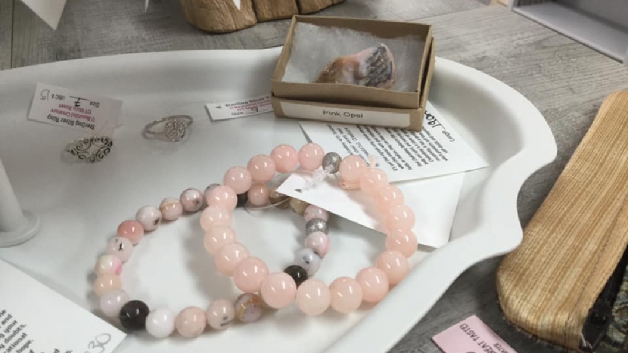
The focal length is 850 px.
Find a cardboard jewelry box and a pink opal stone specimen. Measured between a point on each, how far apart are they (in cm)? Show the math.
Cardboard jewelry box: at (357, 95), depth: about 35.9 cm
Pink opal stone specimen: at (362, 68), depth: about 36.6 cm
Offset across the image: about 1.2 cm
Depth offset = 36.6 - 35.9 = 0.7 cm
Total distance = sqrt(offset across the image^2 + depth offset^2) = sqrt(1.2^2 + 0.7^2) = 1.4 cm
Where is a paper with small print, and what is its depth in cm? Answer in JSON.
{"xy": [366, 213], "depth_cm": 32.7}
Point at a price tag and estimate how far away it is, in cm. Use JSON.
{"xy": [75, 110], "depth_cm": 36.9}
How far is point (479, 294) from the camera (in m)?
0.30
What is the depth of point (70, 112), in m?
0.37
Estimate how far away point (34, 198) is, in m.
0.34
